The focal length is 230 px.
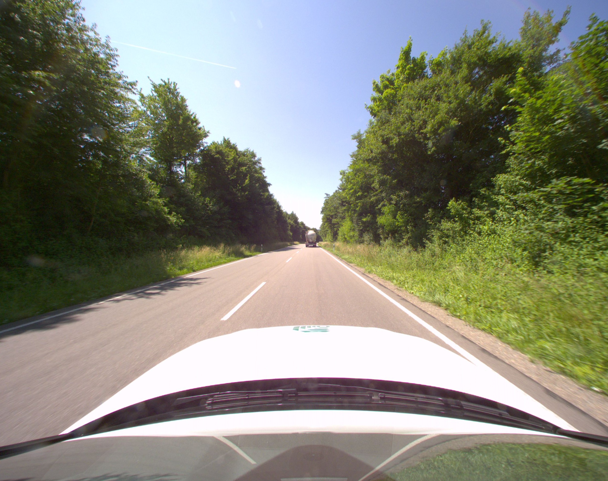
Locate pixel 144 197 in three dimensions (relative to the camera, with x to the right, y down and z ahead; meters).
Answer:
(-13.59, -3.40, 18.84)

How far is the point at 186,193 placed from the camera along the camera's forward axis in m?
23.6

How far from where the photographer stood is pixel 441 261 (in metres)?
10.1

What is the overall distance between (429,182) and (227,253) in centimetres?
1596

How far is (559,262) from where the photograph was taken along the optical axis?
220 inches

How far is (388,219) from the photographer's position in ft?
60.1

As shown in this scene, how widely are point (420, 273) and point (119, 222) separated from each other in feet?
58.5

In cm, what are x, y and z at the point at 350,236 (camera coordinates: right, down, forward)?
(694, -37, 3747)

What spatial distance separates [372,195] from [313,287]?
58.2ft

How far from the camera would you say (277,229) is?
76477 mm

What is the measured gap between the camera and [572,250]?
567 centimetres

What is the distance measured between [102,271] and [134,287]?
4384 mm

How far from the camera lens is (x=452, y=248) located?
405 inches

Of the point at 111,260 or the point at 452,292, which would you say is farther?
the point at 111,260

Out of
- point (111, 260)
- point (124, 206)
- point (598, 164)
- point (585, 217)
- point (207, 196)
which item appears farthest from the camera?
point (207, 196)

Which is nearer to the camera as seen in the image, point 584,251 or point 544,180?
point 584,251

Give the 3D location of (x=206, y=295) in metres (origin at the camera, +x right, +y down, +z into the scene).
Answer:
(-2.95, 1.60, 6.62)

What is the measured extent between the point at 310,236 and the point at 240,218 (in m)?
18.4

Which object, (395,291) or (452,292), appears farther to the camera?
(395,291)

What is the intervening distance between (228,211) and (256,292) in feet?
89.6

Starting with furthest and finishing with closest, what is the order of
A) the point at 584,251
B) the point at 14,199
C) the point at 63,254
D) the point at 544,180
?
the point at 63,254, the point at 14,199, the point at 544,180, the point at 584,251

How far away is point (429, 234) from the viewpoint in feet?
43.6

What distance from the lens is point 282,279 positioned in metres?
8.89
